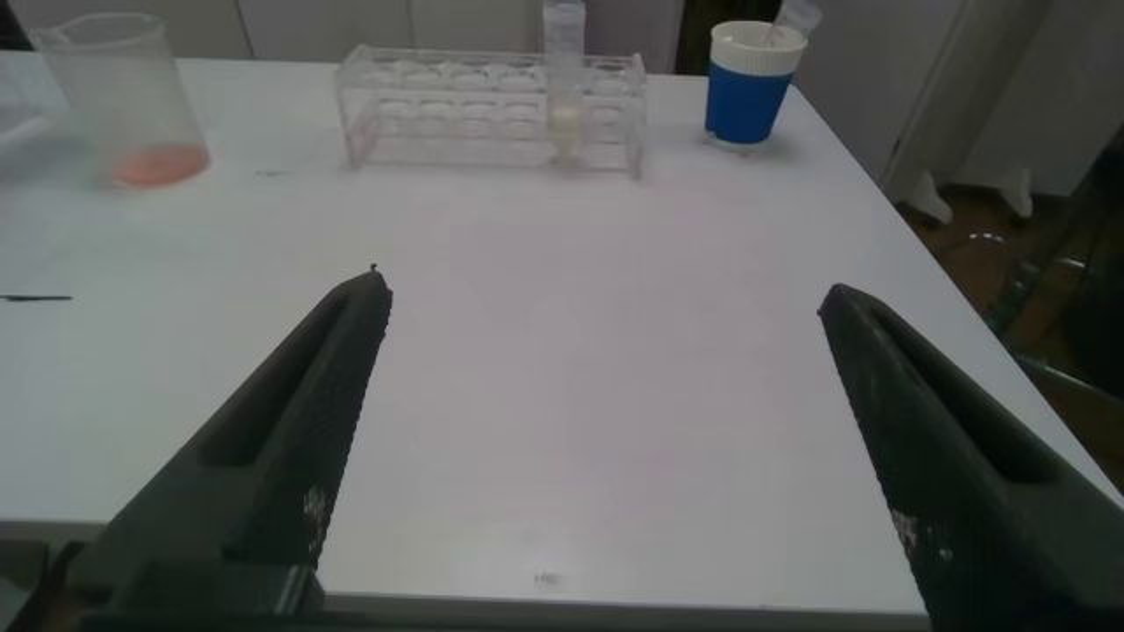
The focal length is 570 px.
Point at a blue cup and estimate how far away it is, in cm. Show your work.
Location: (756, 46)
Opposite edges: (710, 81), (787, 86)
Size in the image = √((787 − 710)² + (86 − 81)²) = 77 px
Physical size ≈ 6.2 cm
Distance from the camera = focal length × physical size ÷ size in the image = 570 × 6.2 ÷ 77 = 45.9 cm
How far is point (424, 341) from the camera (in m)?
0.318
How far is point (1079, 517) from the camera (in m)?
0.069
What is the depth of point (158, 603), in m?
0.059
